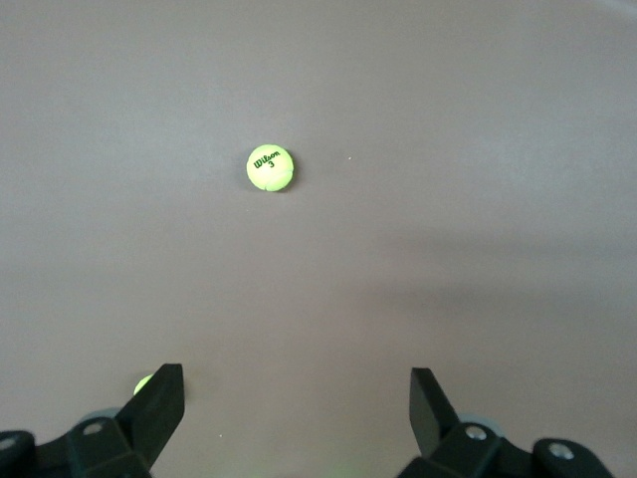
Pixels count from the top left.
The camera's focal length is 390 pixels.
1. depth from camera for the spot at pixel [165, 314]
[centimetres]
Depth: 64.4 centimetres.
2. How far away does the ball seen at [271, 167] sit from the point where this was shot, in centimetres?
The depth is 54.6 centimetres.
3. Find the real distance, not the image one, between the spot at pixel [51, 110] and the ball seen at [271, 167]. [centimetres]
Roughly 37.0 centimetres.
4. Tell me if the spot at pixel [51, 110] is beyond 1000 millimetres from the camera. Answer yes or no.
No
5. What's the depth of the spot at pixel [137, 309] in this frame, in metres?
Roughly 0.644 metres.
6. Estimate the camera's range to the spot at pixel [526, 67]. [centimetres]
It's 58.3 centimetres away.
